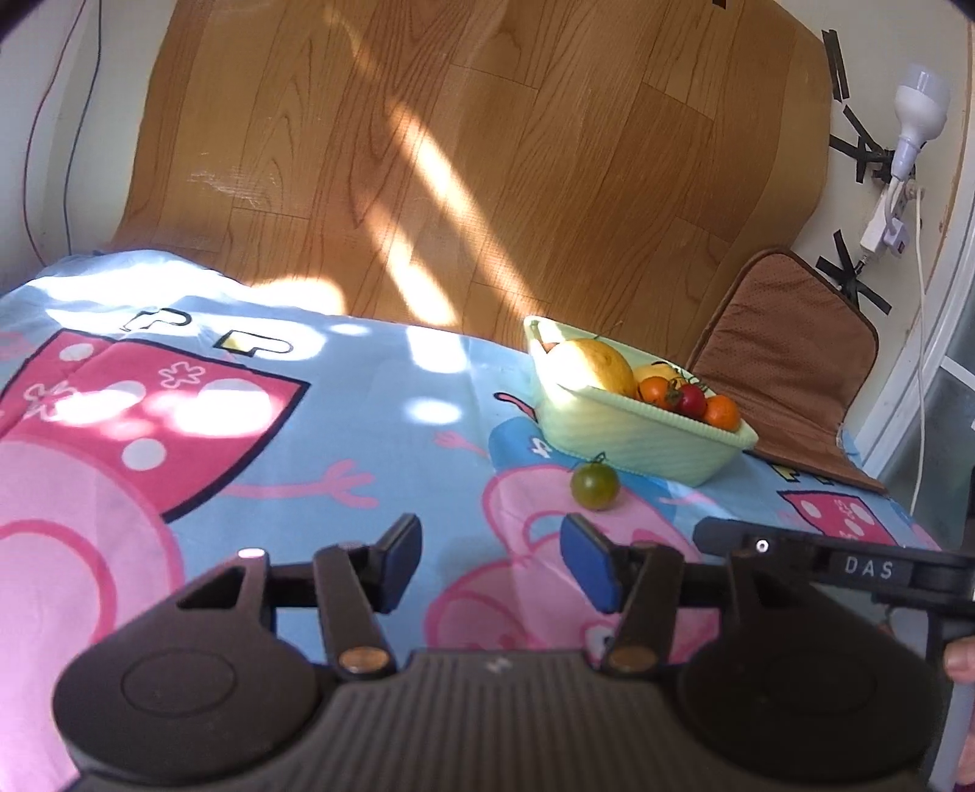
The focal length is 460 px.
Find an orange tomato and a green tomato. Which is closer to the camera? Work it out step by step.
Orange tomato: at (655, 388), depth ≈ 29.3 cm
Green tomato: at (594, 482), depth ≈ 24.1 cm
Compare the depths: 24.1 < 29.3
Closer to the camera: green tomato
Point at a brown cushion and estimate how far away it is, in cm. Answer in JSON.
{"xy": [787, 345], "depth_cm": 51.9}
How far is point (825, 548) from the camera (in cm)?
13.5
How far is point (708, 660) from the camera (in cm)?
5.6
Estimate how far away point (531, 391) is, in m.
0.35
